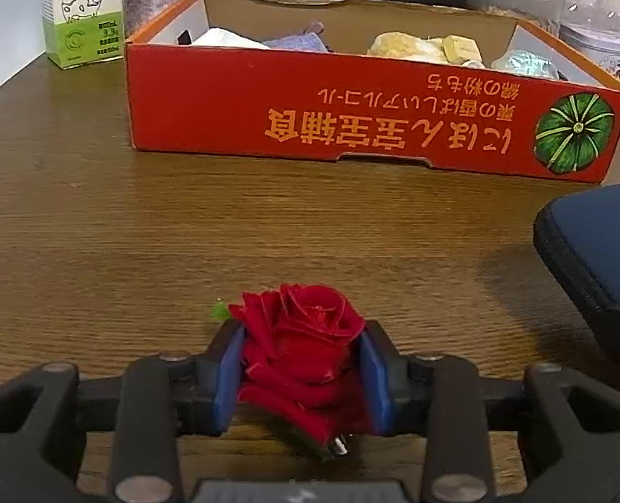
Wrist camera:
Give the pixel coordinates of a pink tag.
I'd need a view that shows the pink tag, and this one doesn't.
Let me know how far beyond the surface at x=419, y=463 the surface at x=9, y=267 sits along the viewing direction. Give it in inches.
Close to 2.5 inches.
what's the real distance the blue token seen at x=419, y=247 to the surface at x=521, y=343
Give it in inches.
I can't see the blue token here.
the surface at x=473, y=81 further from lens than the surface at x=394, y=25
no
